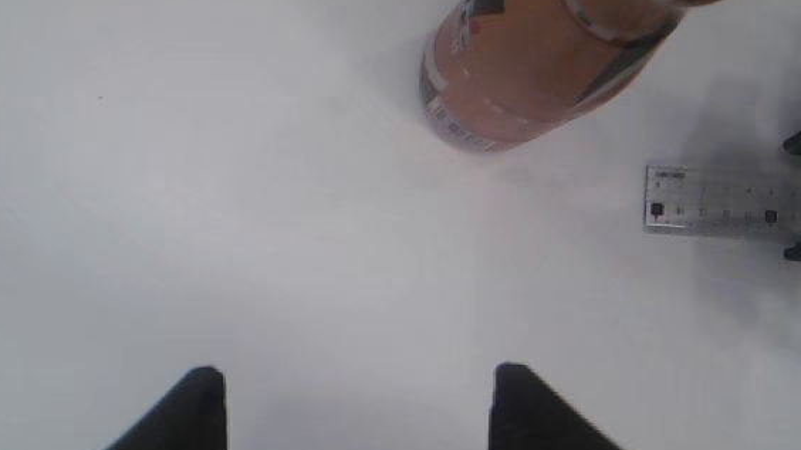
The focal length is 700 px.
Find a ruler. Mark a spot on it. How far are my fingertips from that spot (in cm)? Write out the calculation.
Where the fingertips would meet: pixel (360, 416), depth ≈ 12.0 cm
Ruler: pixel (695, 202), depth ≈ 29.5 cm
Ahead = object depth - fingertip depth = 29.5 - 12.0 = 17.5 cm
Right of the fingertips ≈ 14.4 cm
Down from the fingertips ≈ -4.5 cm
Straight-line distance = √(ahead² + right² + down²) = √(17.5² + 14.4² + (-4.5)²) = 23.1 cm
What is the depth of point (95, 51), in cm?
25.9
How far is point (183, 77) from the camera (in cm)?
26.4
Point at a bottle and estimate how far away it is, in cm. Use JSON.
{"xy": [565, 17], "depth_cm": 18.0}
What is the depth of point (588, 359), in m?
0.284
